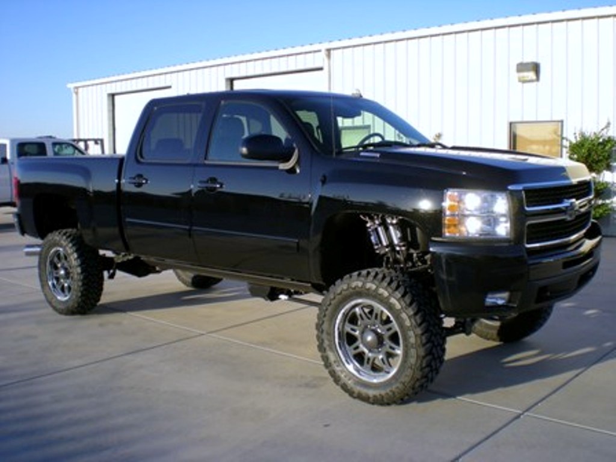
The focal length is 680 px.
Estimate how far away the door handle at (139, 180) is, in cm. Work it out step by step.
Edge pixels: (126, 180), (148, 180)
Real size ≈ 18.9 cm
Apparent size = 148 - 126 = 22 px
Distance = focal length · real size / apparent size = 680 · 18.9 / 22 = 584.2 cm
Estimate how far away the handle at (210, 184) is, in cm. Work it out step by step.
Edge pixels: (198, 189), (222, 182)
Real size ≈ 19.2 cm
Apparent size = √((222 - 198)² + (189 - 182)²) = 25 px
Distance = focal length · real size / apparent size = 680 · 19.2 / 25 = 522.2 cm
